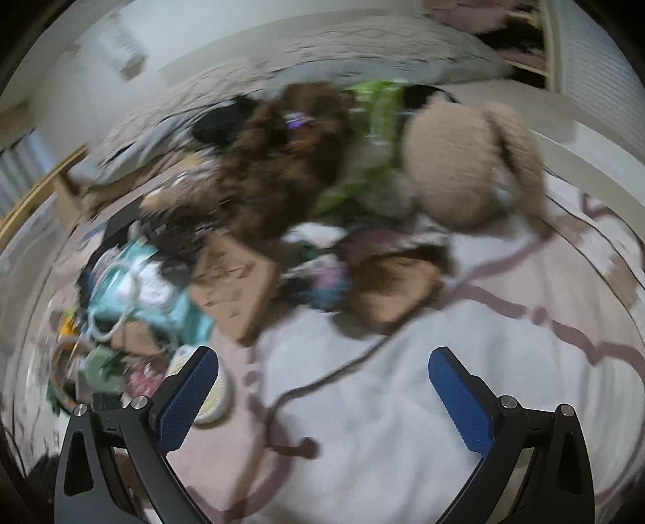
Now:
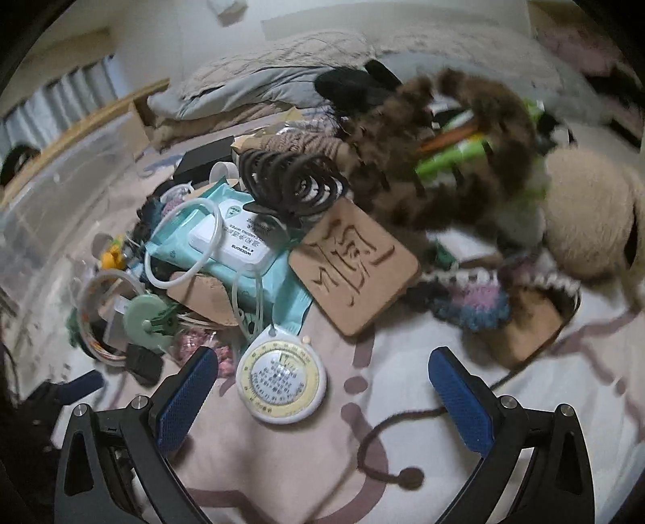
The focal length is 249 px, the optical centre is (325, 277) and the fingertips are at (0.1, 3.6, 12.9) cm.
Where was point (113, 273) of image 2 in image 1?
[70, 339]
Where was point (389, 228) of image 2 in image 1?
[251, 244]
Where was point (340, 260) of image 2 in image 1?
[219, 282]
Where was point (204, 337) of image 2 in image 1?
[142, 371]
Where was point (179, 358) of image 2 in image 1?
[131, 392]
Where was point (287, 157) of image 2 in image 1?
[174, 209]
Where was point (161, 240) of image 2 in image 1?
[97, 303]
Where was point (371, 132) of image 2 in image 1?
[230, 167]
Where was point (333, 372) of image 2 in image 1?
[235, 372]
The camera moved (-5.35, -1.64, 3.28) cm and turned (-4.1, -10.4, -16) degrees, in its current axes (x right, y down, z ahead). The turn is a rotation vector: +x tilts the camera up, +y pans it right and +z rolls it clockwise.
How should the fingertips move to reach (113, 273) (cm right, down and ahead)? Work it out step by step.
In image 1: (70, 339)
Lens distortion: too large to triangulate
Estimated depth ≈ 16.2 cm
Right of the camera ≈ -18.9 cm
Down from the camera ≈ -0.3 cm
From the fingertips = (right, down, depth) - fingertips = (-18.9, -0.3, 16.2) - (0.1, 3.6, 12.9) = (-19.0, -3.9, 3.3) cm
If I closed now, would that point be between the fingertips? no
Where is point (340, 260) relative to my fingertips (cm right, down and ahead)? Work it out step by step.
In image 1: (219, 282)
Lens distortion: too large to triangulate
Estimated depth ≈ 15.9 cm
Right of the camera = (x - centre x) · depth / focal length = (340 - 325) · 15.9 / 249 = 1.0 cm
Down from the camera = (y - centre y) · depth / focal length = (260 - 277) · 15.9 / 249 = -1.1 cm
From the fingertips = (right, down, depth) - fingertips = (1.0, -1.1, 15.9) - (0.1, 3.6, 12.9) = (0.9, -4.7, 3.0) cm
If I closed now, would that point be between the fingertips? no
